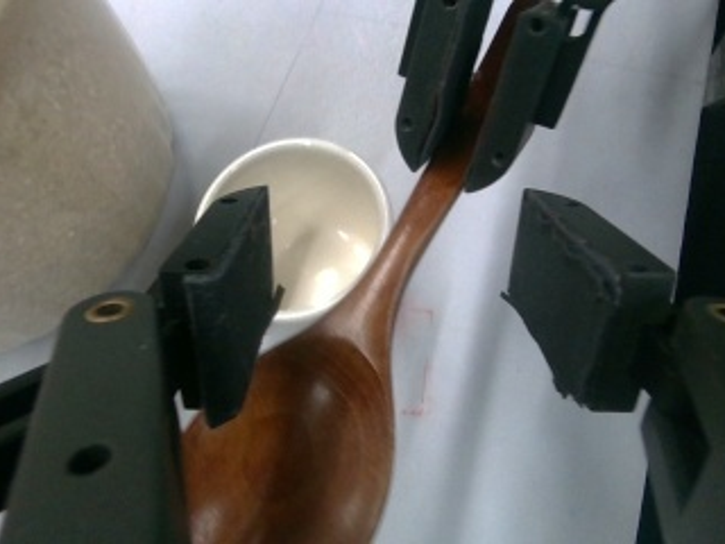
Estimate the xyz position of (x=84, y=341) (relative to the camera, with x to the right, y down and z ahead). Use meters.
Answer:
(-0.038, 0.010, 0.067)

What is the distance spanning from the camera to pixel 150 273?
23.0 centimetres

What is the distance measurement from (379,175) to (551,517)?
0.159 metres

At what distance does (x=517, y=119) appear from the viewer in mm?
111

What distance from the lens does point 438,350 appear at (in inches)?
8.04

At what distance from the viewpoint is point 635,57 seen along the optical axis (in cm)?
24.1

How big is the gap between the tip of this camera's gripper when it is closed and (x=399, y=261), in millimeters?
8

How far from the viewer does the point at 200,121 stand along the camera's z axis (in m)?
0.256

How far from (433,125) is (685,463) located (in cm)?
8.8

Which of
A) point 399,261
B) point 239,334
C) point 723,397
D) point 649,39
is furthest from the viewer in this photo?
point 649,39

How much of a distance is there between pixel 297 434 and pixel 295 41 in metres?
0.233

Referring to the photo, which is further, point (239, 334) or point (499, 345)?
point (499, 345)

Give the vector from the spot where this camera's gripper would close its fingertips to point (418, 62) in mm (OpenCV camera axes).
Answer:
(9, -44, 6)

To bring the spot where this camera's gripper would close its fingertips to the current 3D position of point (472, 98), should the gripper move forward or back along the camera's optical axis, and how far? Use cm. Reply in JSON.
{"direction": "forward", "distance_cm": 2.8}

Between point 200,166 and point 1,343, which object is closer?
point 1,343

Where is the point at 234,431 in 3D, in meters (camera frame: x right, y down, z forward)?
(-0.024, 0.030, 0.094)

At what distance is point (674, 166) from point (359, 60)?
0.525 ft

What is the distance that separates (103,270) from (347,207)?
0.348 feet

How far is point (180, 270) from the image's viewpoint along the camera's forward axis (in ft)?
0.250

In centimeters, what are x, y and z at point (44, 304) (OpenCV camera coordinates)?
(-12.3, 1.3, 18.8)

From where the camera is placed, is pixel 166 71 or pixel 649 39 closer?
pixel 649 39

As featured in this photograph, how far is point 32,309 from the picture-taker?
18.6 cm

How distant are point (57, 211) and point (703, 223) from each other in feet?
0.892

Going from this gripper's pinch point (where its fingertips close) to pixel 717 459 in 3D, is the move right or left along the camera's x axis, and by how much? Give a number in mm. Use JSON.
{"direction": "right", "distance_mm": 36}

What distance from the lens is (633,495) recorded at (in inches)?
7.02

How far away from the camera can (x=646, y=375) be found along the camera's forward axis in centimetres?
7.6

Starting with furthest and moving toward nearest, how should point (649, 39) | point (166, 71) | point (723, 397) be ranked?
1. point (166, 71)
2. point (649, 39)
3. point (723, 397)
